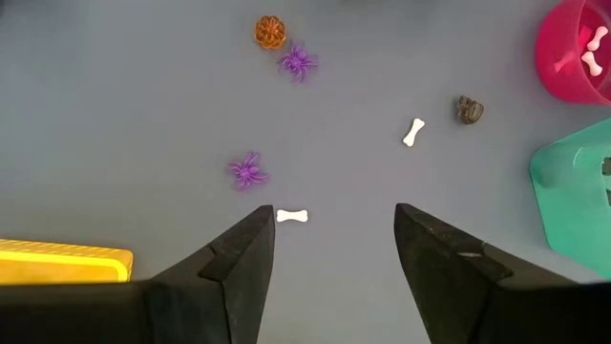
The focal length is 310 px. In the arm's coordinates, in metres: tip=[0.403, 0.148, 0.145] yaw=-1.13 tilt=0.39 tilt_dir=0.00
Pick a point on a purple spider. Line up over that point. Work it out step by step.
Purple spider: pixel (246, 170)
Going straight down, the gripper lands at: (286, 192)
Error right in the picture ~ -0.032 m
Error up in the picture ~ 0.017 m
Picture right, in the arm's axes = (cos(yaw), sin(yaw)) = (cos(-1.13), sin(-1.13)) = (0.427, -0.904)
Picture up, in the arm's axes = (-sin(yaw), cos(yaw)) = (0.904, 0.427)
Move = error right * picture right + error up * picture up = -0.032 * (0.427, -0.904) + 0.017 * (0.904, 0.427) = (0.002, 0.036) m
Target = tip + move = (0.403, 0.148) + (0.002, 0.036) = (0.405, 0.184) m
Length of the move = sqrt(0.002**2 + 0.036**2) = 0.036 m
Lined up before moving (within 0.02 m)? 0.036 >= 0.02, so no
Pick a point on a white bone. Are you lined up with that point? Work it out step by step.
White bone: pixel (293, 217)
Going straight down, the gripper lands at: (286, 192)
Error right in the picture ~ 0.006 m
Error up in the picture ~ -0.020 m
Picture right, in the arm's axes = (cos(yaw), sin(yaw)) = (cos(-1.13), sin(-1.13)) = (0.427, -0.904)
Picture up, in the arm's axes = (-sin(yaw), cos(yaw)) = (0.904, 0.427)
Move = error right * picture right + error up * picture up = 0.006 * (0.427, -0.904) + (-0.020) * (0.904, 0.427) = (-0.016, -0.014) m
Target = tip + move = (0.403, 0.148) + (-0.016, -0.014) = (0.387, 0.134) m
Length of the move = sqrt((-0.016)**2 + (-0.014)**2) = 0.021 m
Lined up (within 0.02 m)? 0.021 >= 0.02, so no
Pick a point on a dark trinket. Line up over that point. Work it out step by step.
Dark trinket: pixel (468, 110)
Going straight down, the gripper lands at: (286, 192)
Error right in the picture ~ 0.157 m
Error up in the picture ~ 0.071 m
Picture right, in the arm's axes = (cos(yaw), sin(yaw)) = (cos(-1.13), sin(-1.13)) = (0.427, -0.904)
Picture up, in the arm's axes = (-sin(yaw), cos(yaw)) = (0.904, 0.427)
Move = error right * picture right + error up * picture up = 0.157 * (0.427, -0.904) + 0.071 * (0.904, 0.427) = (0.131, -0.112) m
Target = tip + move = (0.403, 0.148) + (0.131, -0.112) = (0.534, 0.036) m
Length of the move = sqrt(0.131**2 + (-0.112)**2) = 0.172 m
Lined up before moving (within 0.02 m)? 0.172 >= 0.02, so no
